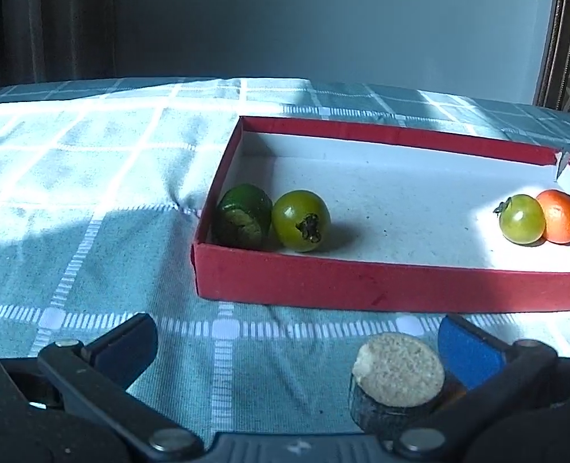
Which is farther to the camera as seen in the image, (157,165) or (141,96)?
(141,96)

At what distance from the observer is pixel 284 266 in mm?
193

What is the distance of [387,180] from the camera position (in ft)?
1.090

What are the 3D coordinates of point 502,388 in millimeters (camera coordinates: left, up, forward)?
(-43, -32, 74)

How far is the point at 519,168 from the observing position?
356 mm

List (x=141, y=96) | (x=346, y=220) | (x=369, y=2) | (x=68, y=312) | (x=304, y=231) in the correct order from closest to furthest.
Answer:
(x=68, y=312), (x=304, y=231), (x=346, y=220), (x=141, y=96), (x=369, y=2)

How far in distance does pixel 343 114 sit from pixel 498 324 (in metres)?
0.314

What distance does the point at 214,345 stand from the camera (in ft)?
0.617

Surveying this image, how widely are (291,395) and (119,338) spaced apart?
0.083 metres

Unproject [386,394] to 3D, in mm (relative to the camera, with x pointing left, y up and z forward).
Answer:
(-34, -56, 136)

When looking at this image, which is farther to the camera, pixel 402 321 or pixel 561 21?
pixel 561 21

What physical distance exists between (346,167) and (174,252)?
169mm

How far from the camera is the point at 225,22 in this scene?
106.5 cm

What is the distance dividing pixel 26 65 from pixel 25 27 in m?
0.089

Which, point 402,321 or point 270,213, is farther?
point 270,213

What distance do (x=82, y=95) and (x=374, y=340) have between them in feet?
1.635

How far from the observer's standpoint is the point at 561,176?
14.03 inches

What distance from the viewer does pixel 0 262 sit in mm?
216

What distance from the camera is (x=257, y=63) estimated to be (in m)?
1.117

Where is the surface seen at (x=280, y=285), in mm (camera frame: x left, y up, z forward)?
(2, -25, 200)

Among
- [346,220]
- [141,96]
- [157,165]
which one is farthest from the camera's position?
[141,96]

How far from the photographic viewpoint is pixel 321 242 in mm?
237

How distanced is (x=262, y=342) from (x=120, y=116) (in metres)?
0.334
